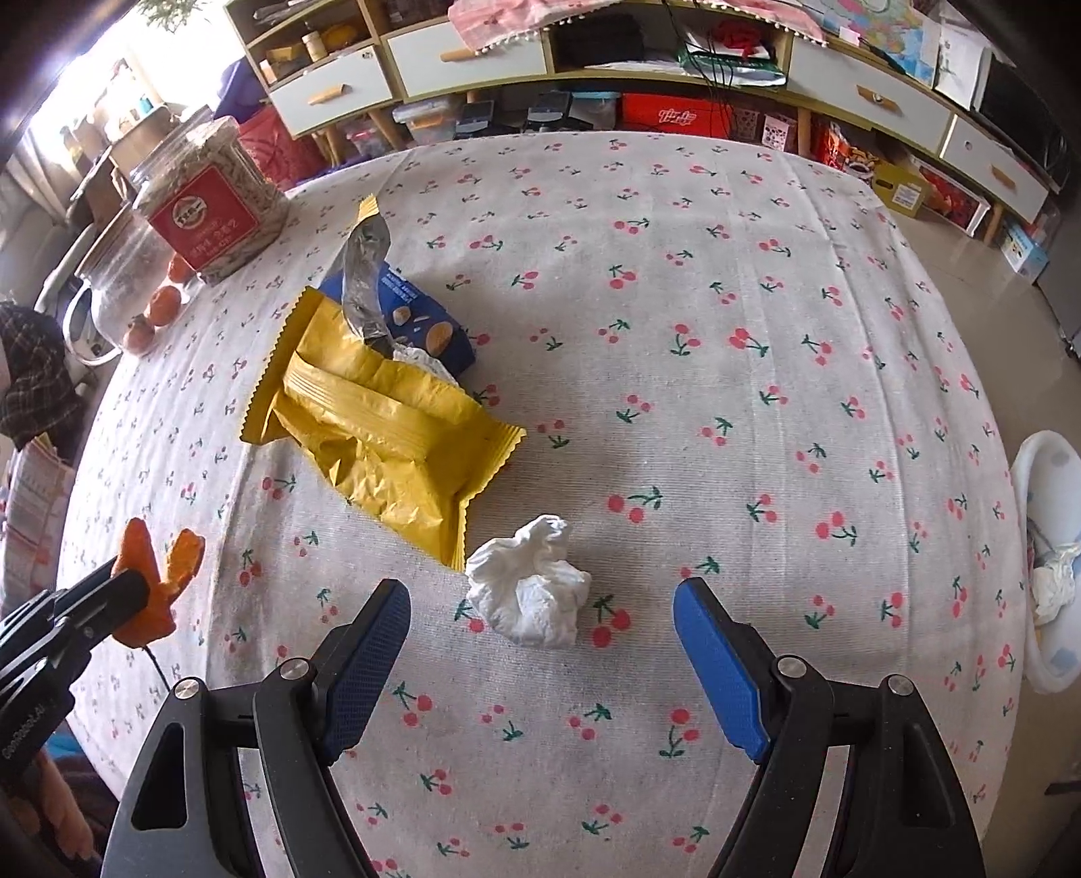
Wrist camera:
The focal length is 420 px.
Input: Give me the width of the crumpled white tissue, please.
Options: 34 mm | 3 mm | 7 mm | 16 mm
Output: 34 mm
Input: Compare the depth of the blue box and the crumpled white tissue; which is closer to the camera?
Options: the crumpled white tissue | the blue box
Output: the crumpled white tissue
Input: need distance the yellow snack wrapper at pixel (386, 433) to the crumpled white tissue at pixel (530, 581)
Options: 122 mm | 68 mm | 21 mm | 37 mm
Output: 68 mm
